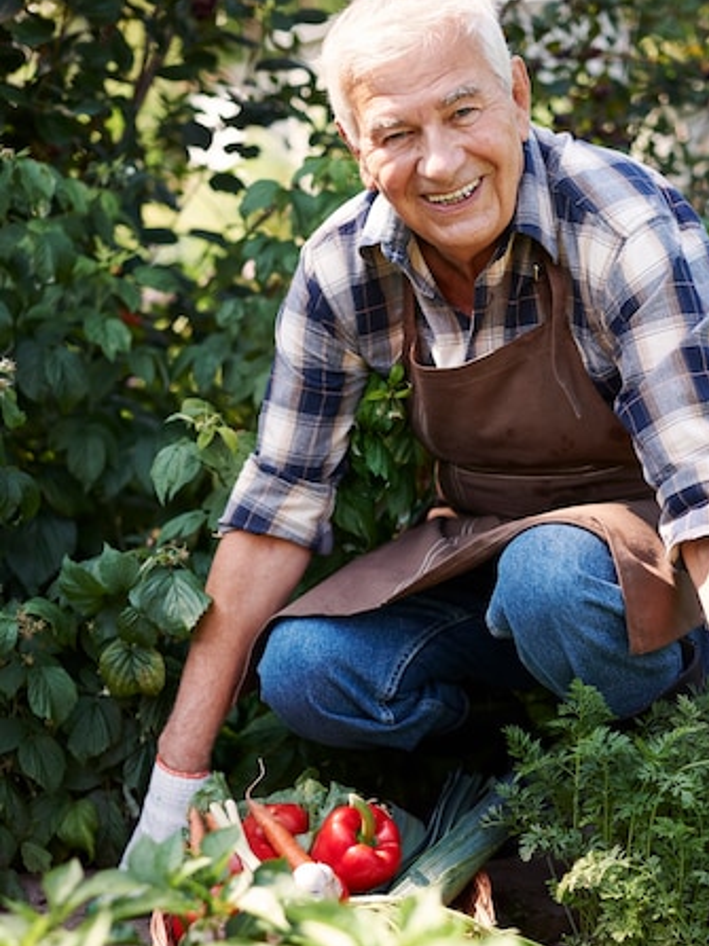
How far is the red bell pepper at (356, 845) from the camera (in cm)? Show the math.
Edges: (325, 815), (392, 883)
True size ≈ 13.7 cm
Apparent size = √((392 − 325)² + (883 − 815)²) = 95 px
Focal length ≈ 1690 px
Depth = focal length × true size ÷ apparent size = 1690 × 13.7 ÷ 95 = 243.7 cm
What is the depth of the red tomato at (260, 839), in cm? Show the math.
Edges: (242, 827), (308, 827)
True size ≈ 9.8 cm
Apparent size = 308 − 242 = 66 px
Depth = focal length × true size ÷ apparent size = 1690 × 9.8 ÷ 66 = 250.9 cm
